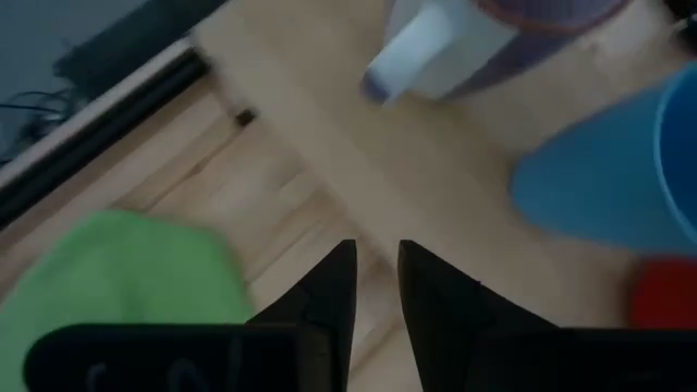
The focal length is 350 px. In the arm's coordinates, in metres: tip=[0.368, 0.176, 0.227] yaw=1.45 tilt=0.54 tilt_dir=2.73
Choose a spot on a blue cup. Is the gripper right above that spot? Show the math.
Blue cup: pixel (603, 186)
Going straight down, the gripper lands at: (342, 260)
Error right in the picture ≈ 0.094 m
Error up in the picture ≈ 0.030 m
Picture right, in the arm's axes = (cos(yaw), sin(yaw)) = (cos(1.45), sin(1.45)) = (0.121, 0.993)
Picture up, in the arm's axes = (-sin(yaw), cos(yaw)) = (-0.993, 0.121)
Move = error right × picture right + error up × picture up = 0.094 × (0.121, 0.993) + 0.030 × (-0.993, 0.121) = (-0.018, 0.097) m
New position = tip + move = (0.368, 0.176) + (-0.018, 0.097) = (0.350, 0.273) m
Distance to move = √((-0.018)² + 0.097²) = 0.099 m
Lined up (within 0.02 m)? 0.099 ≥ 0.02, so no
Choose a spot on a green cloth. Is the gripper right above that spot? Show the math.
Green cloth: pixel (136, 270)
Going straight down, the gripper lands at: (342, 260)
Error right in the picture ≈ -0.161 m
Error up in the picture ≈ -0.009 m
Picture right, in the arm's axes = (cos(yaw), sin(yaw)) = (cos(1.45), sin(1.45)) = (0.121, 0.993)
Picture up, in the arm's axes = (-sin(yaw), cos(yaw)) = (-0.993, 0.121)
Move = error right × picture right + error up × picture up = -0.161 × (0.121, 0.993) + (-0.009) × (-0.993, 0.121) = (-0.011, -0.161) m
New position = tip + move = (0.368, 0.176) + (-0.011, -0.161) = (0.357, 0.015) m
Distance to move = √((-0.011)² + (-0.161)²) = 0.161 m
Lined up (within 0.02 m)? 0.161 ≥ 0.02, so no
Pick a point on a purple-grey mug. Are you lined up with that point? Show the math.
Purple-grey mug: pixel (463, 44)
Going straight down, the gripper lands at: (342, 260)
Error right in the picture ≈ 0.032 m
Error up in the picture ≈ 0.078 m
Picture right, in the arm's axes = (cos(yaw), sin(yaw)) = (cos(1.45), sin(1.45)) = (0.121, 0.993)
Picture up, in the arm's axes = (-sin(yaw), cos(yaw)) = (-0.993, 0.121)
Move = error right × picture right + error up × picture up = 0.032 × (0.121, 0.993) + 0.078 × (-0.993, 0.121) = (-0.074, 0.041) m
New position = tip + move = (0.368, 0.176) + (-0.074, 0.041) = (0.294, 0.217) m
Distance to move = √((-0.074)² + 0.041²) = 0.085 m
Lined up (within 0.02 m)? 0.085 ≥ 0.02, so no
